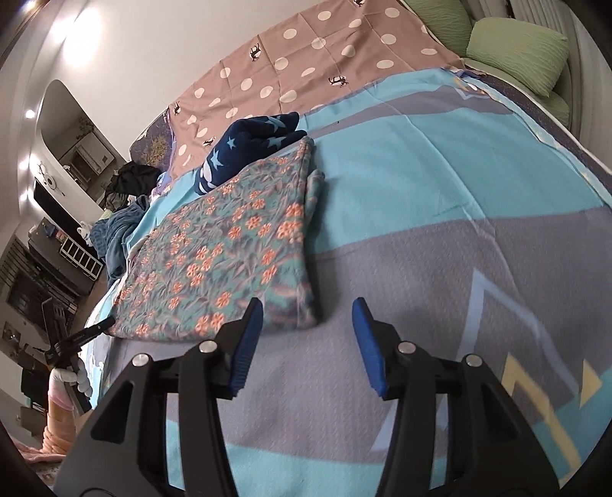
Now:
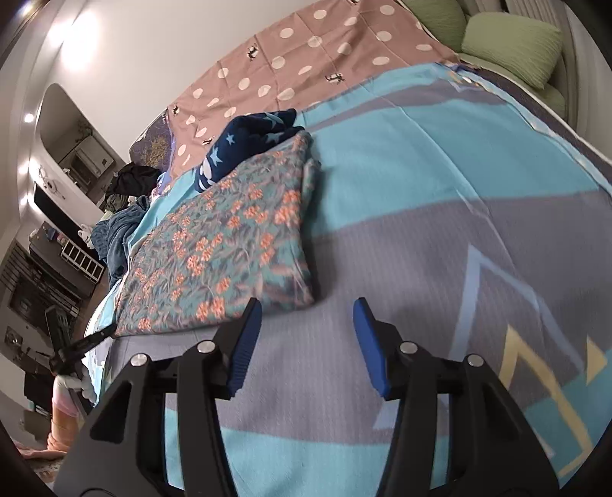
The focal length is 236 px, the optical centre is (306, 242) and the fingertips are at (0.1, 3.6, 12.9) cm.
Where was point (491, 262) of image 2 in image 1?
[495, 288]
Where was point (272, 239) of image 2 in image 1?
[274, 256]
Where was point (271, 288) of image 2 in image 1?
[273, 309]
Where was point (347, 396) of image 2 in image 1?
[348, 418]
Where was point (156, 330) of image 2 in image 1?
[154, 338]
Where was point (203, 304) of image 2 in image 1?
[203, 317]
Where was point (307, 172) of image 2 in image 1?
[311, 185]
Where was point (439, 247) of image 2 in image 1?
[444, 269]
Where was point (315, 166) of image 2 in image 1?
[319, 179]
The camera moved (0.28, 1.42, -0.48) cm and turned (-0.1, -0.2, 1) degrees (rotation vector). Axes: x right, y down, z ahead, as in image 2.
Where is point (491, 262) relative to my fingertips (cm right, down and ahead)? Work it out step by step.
Match in image 1: (495, 288)
Lens distortion: too large to triangulate
Estimated depth ~ 12.3 cm
Right of the camera ~ 12.5 cm
Down from the camera ~ 1.4 cm
Offset = (right, down, depth) - fingertips = (12.5, 1.4, 12.3) - (0.1, 3.6, 12.9) = (12.4, -2.2, -0.6) cm
Would closing now pinch that exact spot? no
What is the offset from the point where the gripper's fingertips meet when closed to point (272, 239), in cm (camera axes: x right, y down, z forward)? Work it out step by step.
Match in image 1: (274, 256)
Lens distortion: small
Without the rotation = (274, 256) rotated by (0.1, 0.2, -1) degrees = (275, 256)
Shift in y = 256 - 239 = 17 px
Pixels from centre = 256 - 242 = 14 px
Depth = (focal length * move down - pixels from centre * move ahead) / shift = (236 * 1.42 - 14 * (-0.48)) / 17 = (335.12 - (-6.72)) / 17 = 341.84 / 17 = 20.1 cm
Right of the camera = (x - centre x) * depth / focal length = (272 - 306) * 20.1 / 236 = -2.9 cm
Down from the camera = (y - centre y) * depth / focal length = (239 - 242) * 20.1 / 236 = -0.3 cm
Offset = (right, down, depth) - fingertips = (-2.9, -0.3, 20.1) - (0.1, 3.6, 12.9) = (-3.0, -3.9, 7.2) cm
Would closing now pinch that exact spot? no
